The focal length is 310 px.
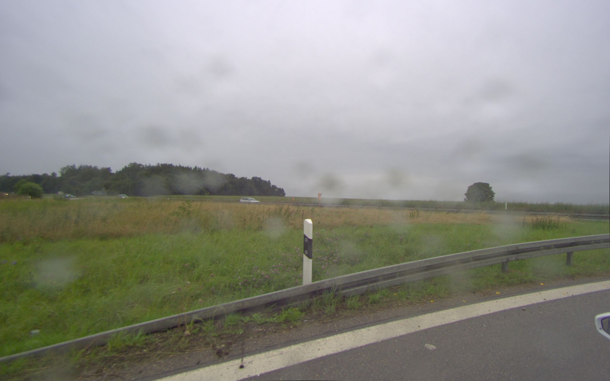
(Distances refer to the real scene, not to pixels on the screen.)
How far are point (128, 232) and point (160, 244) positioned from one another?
3304 millimetres

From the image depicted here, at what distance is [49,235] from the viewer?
27.7 ft

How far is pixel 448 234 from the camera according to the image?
31.7 feet

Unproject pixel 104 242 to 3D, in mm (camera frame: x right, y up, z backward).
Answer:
(-4984, -1167, -7691)

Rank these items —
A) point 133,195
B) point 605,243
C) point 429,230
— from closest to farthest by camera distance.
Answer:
1. point 605,243
2. point 429,230
3. point 133,195

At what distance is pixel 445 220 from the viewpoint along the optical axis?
48.1 ft

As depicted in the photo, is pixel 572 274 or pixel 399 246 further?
pixel 399 246

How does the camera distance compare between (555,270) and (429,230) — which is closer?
(555,270)

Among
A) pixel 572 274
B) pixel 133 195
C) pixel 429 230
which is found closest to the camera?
pixel 572 274

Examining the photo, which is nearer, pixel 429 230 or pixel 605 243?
pixel 605 243

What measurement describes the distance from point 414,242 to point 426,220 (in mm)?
5534

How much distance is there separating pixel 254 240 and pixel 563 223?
14.0 meters

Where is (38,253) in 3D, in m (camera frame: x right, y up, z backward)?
(-5.37, -1.16, -6.26)

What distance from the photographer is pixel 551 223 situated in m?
13.5

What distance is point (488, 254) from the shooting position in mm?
5691

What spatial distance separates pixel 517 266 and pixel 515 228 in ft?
25.6

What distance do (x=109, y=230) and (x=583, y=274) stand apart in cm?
1127

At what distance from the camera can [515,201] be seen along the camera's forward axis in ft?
123

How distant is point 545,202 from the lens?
3601 centimetres

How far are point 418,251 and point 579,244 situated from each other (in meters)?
3.31

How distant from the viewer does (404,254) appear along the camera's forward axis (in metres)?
7.31

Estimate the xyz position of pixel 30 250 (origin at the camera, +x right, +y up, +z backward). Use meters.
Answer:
(-5.81, -1.16, -6.56)

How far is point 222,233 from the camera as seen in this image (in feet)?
32.3
